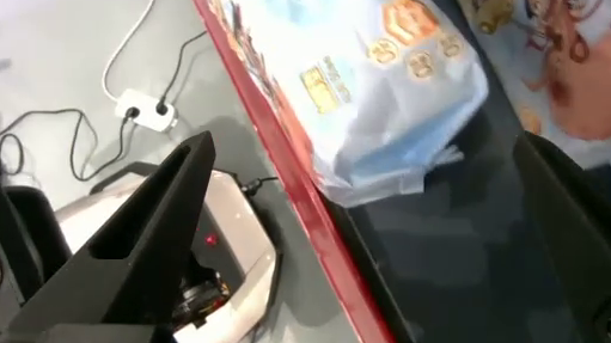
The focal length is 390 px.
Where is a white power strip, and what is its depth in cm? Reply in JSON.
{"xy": [159, 122], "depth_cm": 119.5}
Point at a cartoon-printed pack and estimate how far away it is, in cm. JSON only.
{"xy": [590, 14], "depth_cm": 14.8}
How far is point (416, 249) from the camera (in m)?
0.23
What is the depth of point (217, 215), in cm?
96.6
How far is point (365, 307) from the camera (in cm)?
22.8
